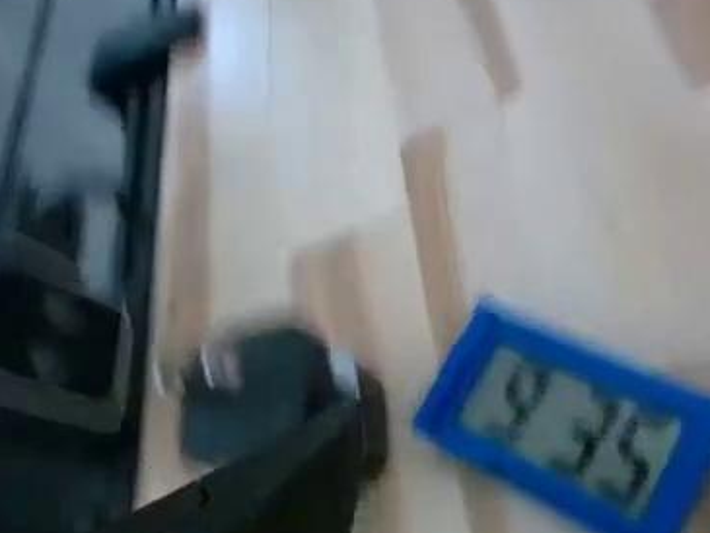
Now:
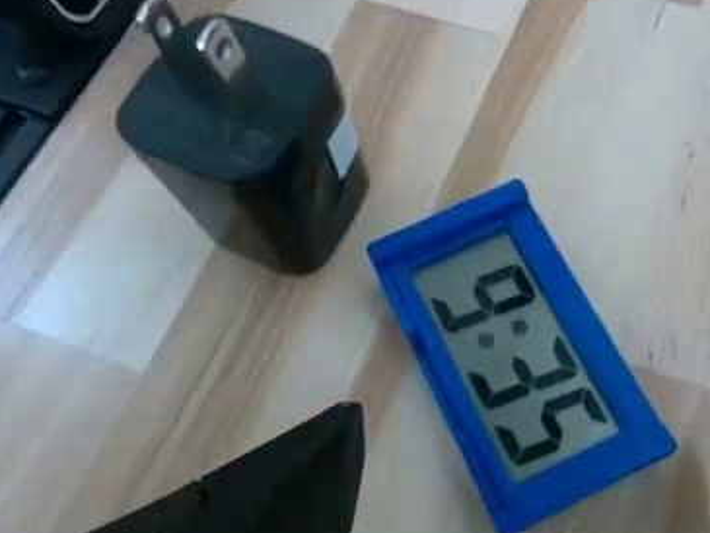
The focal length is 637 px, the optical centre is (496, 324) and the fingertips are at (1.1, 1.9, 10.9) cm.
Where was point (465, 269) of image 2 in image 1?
[490, 390]
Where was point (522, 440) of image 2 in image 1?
[620, 484]
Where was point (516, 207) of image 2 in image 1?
[494, 325]
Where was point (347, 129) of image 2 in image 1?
[339, 356]
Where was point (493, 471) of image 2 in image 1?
[615, 523]
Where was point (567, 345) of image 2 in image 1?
[599, 388]
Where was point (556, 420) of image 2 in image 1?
[633, 452]
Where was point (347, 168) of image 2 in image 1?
[357, 385]
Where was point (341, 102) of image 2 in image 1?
[323, 342]
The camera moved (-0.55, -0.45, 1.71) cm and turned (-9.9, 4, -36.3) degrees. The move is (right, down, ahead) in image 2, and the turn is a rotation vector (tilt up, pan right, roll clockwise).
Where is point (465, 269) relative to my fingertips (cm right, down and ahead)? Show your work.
Match in image 1: (490, 390)
Lens distortion: small
With the camera's turn undone = (490, 390) rotated by (9.9, -4, 36.3) degrees = (444, 257)
Parallax in x = 444 - 465 = -21 px
Pixels from centre = 444 - 496 = -52 px
Depth = (focal length * move right - pixels from centre * move ahead) / parallax = (637 * (-0.55) - (-52) * 1.71) / (-21) = (-350.35 - (-88.92)) / (-21) = -261.43 / (-21) = 12.4 cm
Right of the camera = (x - centre x) * depth / focal length = (465 - 496) * 12.4 / 637 = -0.6 cm
Down from the camera = (y - centre y) * depth / focal length = (269 - 324) * 12.4 / 637 = -1.1 cm
From the fingertips = (right, down, depth) - fingertips = (-0.6, -1.1, 12.4) - (1.1, 1.9, 10.9) = (-1.7, -3.0, 1.5) cm
Is that point where the fingertips would close? no
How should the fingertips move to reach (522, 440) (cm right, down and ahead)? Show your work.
Match in image 1: (620, 484)
Lens distortion: small
With the camera's turn undone = (620, 484) rotated by (9.9, -4, 36.3) degrees = (493, 404)
Parallax in y = 404 - 440 = -36 px
Pixels from centre = 404 - 324 = 80 px
Depth = (focal length * move down - pixels from centre * move ahead) / parallax = (637 * (-0.45) - 80 * 1.71) / (-36) = (-286.65 - 136.8) / (-36) = -423.45 / (-36) = 11.8 cm
Right of the camera = (x - centre x) * depth / focal length = (522 - 496) * 11.8 / 637 = 0.5 cm
Down from the camera = (y - centre y) * depth / focal length = (440 - 324) * 11.8 / 637 = 2.1 cm
From the fingertips = (right, down, depth) - fingertips = (0.5, 2.1, 11.8) - (1.1, 1.9, 10.9) = (-0.6, 0.2, 0.9) cm
Is that point where the fingertips would close? maybe
